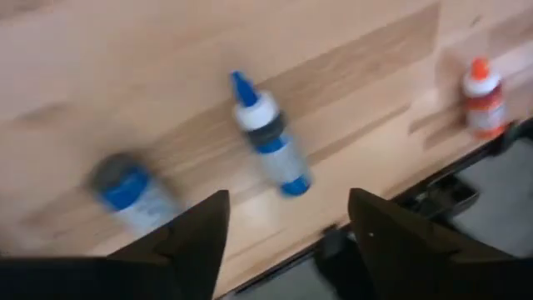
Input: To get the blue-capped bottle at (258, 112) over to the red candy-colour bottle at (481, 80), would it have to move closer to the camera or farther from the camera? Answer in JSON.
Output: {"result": "farther"}
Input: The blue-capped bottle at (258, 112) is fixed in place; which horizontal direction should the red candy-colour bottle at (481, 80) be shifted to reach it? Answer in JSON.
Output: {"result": "left"}
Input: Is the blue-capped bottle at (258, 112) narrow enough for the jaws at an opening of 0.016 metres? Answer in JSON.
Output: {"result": false}
